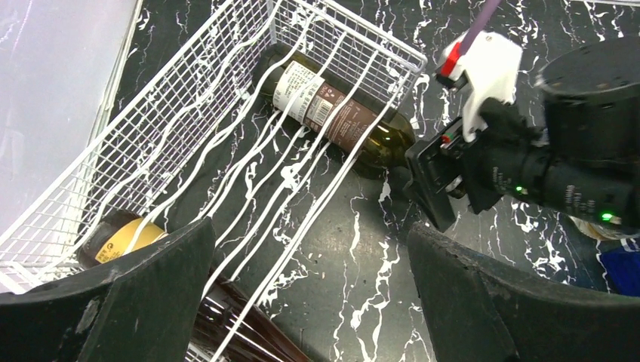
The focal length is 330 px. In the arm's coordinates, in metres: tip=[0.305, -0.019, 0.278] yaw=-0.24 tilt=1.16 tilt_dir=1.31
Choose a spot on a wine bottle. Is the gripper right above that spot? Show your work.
Wine bottle: at (260, 345)
Where the gripper would land: (300, 258)
Error right in the image ≈ -0.040 m
Error up in the image ≈ -0.089 m
Image right, in the arm's axes = (cos(yaw), sin(yaw)) = (cos(-0.24), sin(-0.24)) = (0.971, -0.238)
Image up, in the arm's axes = (-sin(yaw), cos(yaw)) = (0.238, 0.971)
Move = error right × image right + error up × image up = -0.040 × (0.971, -0.238) + (-0.089) × (0.238, 0.971) = (-0.060, -0.077) m
New position = tip + move = (0.305, -0.019) + (-0.060, -0.077) = (0.245, -0.096) m
Distance to move = √((-0.060)² + (-0.077)²) = 0.098 m
Lined up (within 0.02 m)? 0.098 ≥ 0.02, so no
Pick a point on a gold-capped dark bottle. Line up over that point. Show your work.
Gold-capped dark bottle: at (389, 141)
Where the gripper would land: (300, 258)
Error right in the image ≈ 0.102 m
Error up in the image ≈ 0.130 m
Image right, in the arm's axes = (cos(yaw), sin(yaw)) = (cos(-0.24), sin(-0.24)) = (0.971, -0.238)
Image up, in the arm's axes = (-sin(yaw), cos(yaw)) = (0.238, 0.971)
Move = error right × image right + error up × image up = 0.102 × (0.971, -0.238) + 0.130 × (0.238, 0.971) = (0.130, 0.102) m
New position = tip + move = (0.305, -0.019) + (0.130, 0.102) = (0.435, 0.083) m
Distance to move = √(0.130² + 0.102²) = 0.165 m
Lined up before moving (within 0.02 m)? 0.165 ≥ 0.02, so no
